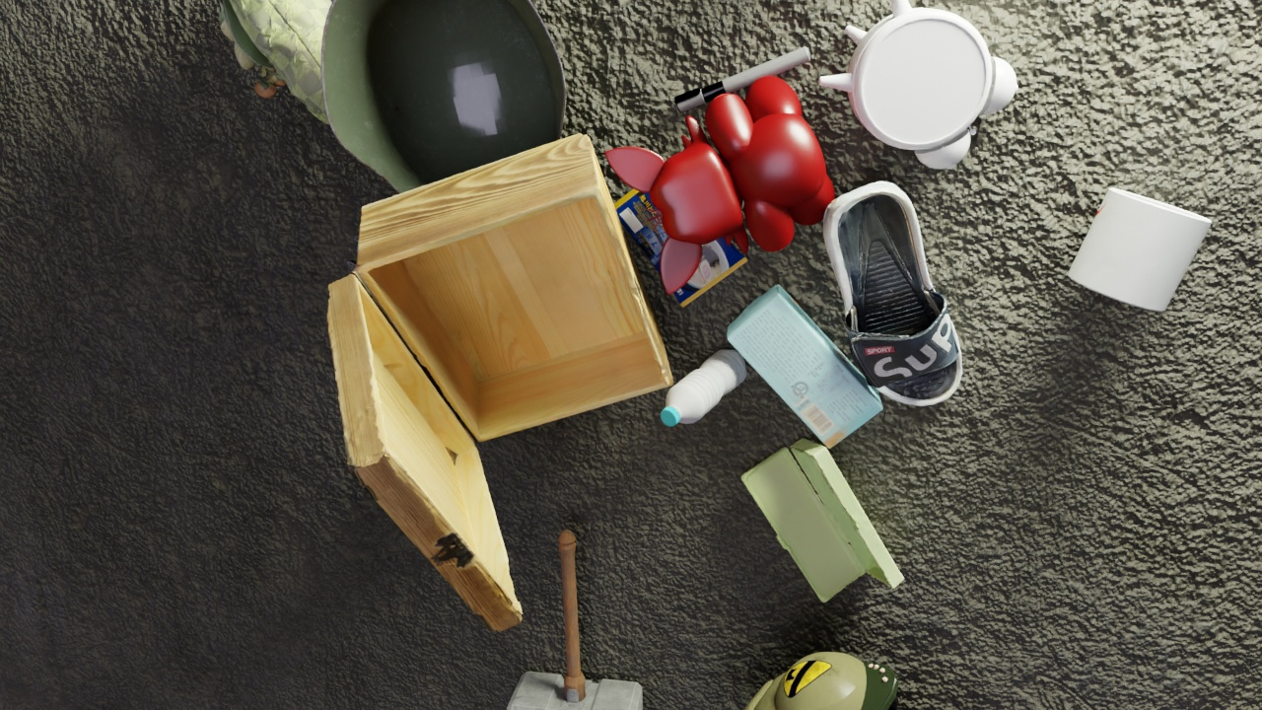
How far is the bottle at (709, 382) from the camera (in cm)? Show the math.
Opposite edges: (662, 421), (743, 358)
Actual size across the line of sight: about 10.9 cm
Size in the image = sqrt((743 - 662)^2 + (421 - 358)^2) = 103 px
Focal length: about 900 px
Depth = focal length * actual size / size in the image = 900 * 10.9 / 103 = 95.2 cm
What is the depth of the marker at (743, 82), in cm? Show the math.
Opposite edges: (675, 106), (809, 52)
Actual size across the line of sight: about 14.6 cm
Size in the image = sqrt((809 - 675)^2 + (106 - 52)^2) = 144 px
Depth = focal length * actual size / size in the image = 900 * 14.6 / 144 = 91.2 cm
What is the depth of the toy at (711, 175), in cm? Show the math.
Opposite edges: (615, 174), (796, 93)
Actual size across the line of sight: about 19.5 cm
Size in the image = sqrt((796 - 615)^2 + (174 - 93)^2) = 198 px
Depth = focal length * actual size / size in the image = 900 * 19.5 / 198 = 88.6 cm
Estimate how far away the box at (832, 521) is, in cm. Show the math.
Opposite edges: (802, 439), (891, 587)
Actual size across the line of sight: about 19.4 cm
Size in the image = sqrt((891 - 802)^2 + (587 - 439)^2) = 173 px
Depth = focal length * actual size / size in the image = 900 * 19.4 / 173 = 100.9 cm
